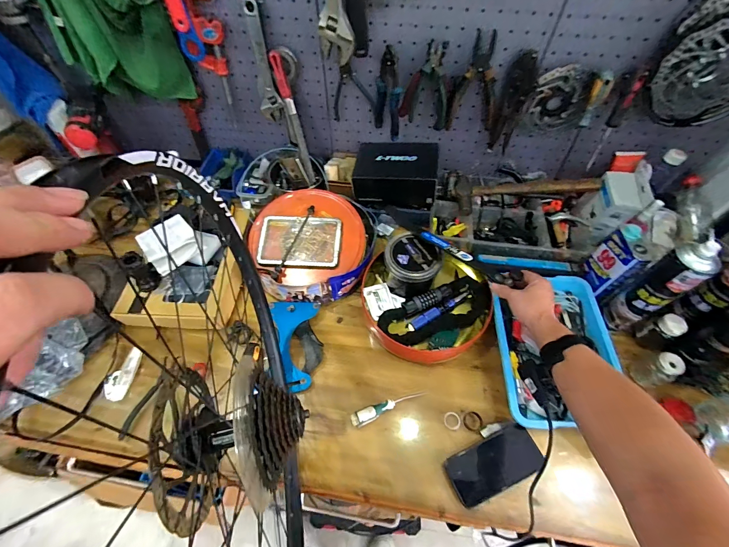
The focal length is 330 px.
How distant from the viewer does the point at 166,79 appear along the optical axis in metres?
0.76

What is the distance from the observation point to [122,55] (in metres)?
0.71

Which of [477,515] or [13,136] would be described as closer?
[477,515]

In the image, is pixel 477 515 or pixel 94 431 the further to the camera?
pixel 94 431

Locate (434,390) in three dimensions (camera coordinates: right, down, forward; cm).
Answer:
(14.0, 23.6, 65.8)

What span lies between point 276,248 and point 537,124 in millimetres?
665

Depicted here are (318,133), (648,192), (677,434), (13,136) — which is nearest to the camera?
(677,434)

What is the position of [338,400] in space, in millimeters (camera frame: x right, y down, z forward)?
(-51, 254, 653)

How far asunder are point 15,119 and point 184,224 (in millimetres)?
775

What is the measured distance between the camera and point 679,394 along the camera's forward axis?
0.66 meters

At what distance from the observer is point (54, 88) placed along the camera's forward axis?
813 millimetres

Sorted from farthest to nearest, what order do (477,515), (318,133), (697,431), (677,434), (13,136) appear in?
1. (13,136)
2. (318,133)
3. (697,431)
4. (477,515)
5. (677,434)

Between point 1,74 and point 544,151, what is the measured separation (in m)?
1.35

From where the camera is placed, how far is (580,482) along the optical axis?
550 millimetres

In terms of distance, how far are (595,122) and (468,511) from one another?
2.687 feet

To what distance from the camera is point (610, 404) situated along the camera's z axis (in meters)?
0.34

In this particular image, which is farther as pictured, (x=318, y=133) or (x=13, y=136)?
(x=13, y=136)

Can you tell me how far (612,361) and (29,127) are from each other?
5.676ft

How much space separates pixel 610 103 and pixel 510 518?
813mm

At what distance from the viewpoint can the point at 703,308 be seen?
0.63 m

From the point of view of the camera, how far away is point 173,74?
2.482 ft

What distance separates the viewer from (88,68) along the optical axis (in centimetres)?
74.6

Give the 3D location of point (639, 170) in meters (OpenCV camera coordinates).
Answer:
(0.615, -0.232, 0.730)
